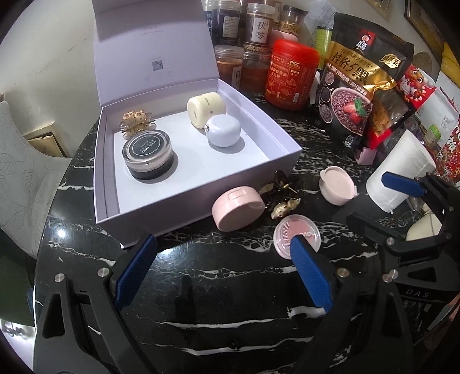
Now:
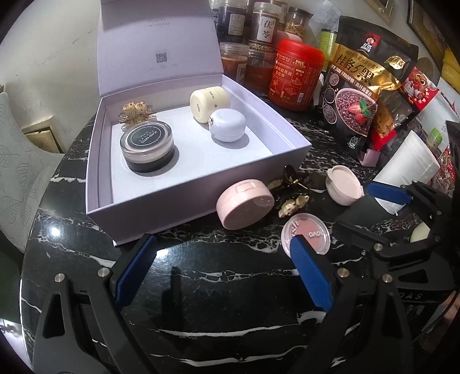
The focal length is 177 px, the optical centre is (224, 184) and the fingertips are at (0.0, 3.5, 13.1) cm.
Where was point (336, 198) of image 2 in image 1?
[329, 199]
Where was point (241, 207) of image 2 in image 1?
[233, 212]
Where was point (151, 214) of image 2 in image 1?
[154, 220]
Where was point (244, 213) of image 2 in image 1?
[237, 216]
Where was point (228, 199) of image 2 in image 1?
[222, 205]
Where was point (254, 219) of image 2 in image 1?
[248, 221]
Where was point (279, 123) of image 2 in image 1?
[273, 128]
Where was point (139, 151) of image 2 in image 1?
[140, 161]
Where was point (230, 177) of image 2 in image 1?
[226, 183]
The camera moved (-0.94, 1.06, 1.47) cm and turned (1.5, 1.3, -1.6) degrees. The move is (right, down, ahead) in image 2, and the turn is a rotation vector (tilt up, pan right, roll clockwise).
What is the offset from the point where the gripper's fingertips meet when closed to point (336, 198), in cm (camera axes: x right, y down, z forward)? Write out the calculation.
In image 1: (329, 199)
Lens distortion: too large to triangulate
Depth by eye ≈ 19.7 cm
Right of the camera ≈ 14.7 cm
Down from the camera ≈ 1.8 cm
From the fingertips = (right, down, depth) − fingertips = (14.7, 1.8, 19.7) − (0.0, 3.5, 13.1) = (14.7, -1.7, 6.6) cm
If I closed now, would that point be between the fingertips? no
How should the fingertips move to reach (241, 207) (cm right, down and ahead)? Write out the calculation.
In image 1: (233, 212)
Lens distortion: small
Without the rotation = (233, 212) rotated by (-1.5, -1.3, 1.6) degrees = (228, 217)
Shift in x = 228 − 241 = -13 px
Pixels from centre = 228 − 224 = 4 px
Depth = (focal length × move right − pixels from centre × move ahead) / shift = (177 × (-0.94) − 4 × 1.47) / (-13) = (-166.38 − 5.88) / (-13) = -172.26 / (-13) = 13.3 cm
Right of the camera = (x − centre x) × depth / focal length = (241 − 224) × 13.3 / 177 = 1.3 cm
Down from the camera = (y − centre y) × depth / focal length = (207 − 184) × 13.3 / 177 = 1.7 cm
From the fingertips = (right, down, depth) − fingertips = (1.3, 1.7, 13.3) − (0.0, 3.5, 13.1) = (1.3, -1.8, 0.2) cm
If I closed now, would that point be between the fingertips? maybe
